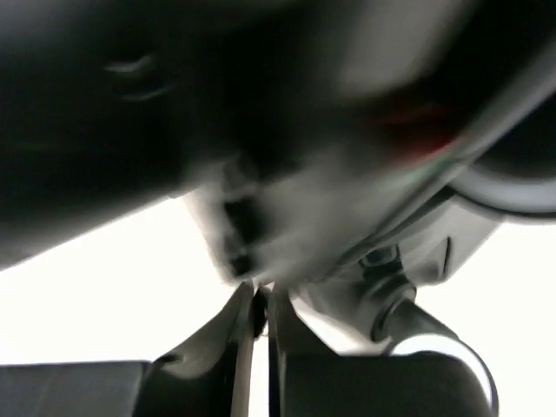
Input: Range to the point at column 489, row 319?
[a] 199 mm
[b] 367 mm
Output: [a] 199 mm
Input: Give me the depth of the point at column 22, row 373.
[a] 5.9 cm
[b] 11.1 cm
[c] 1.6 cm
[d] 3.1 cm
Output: [d] 3.1 cm
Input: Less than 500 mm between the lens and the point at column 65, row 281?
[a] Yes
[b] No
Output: [a] Yes
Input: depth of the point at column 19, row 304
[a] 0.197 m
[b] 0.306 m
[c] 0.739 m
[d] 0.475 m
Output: [b] 0.306 m
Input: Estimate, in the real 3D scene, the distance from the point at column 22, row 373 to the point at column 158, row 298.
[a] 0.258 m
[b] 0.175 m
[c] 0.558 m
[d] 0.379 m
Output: [a] 0.258 m
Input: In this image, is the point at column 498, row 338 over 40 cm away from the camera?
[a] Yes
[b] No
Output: [b] No
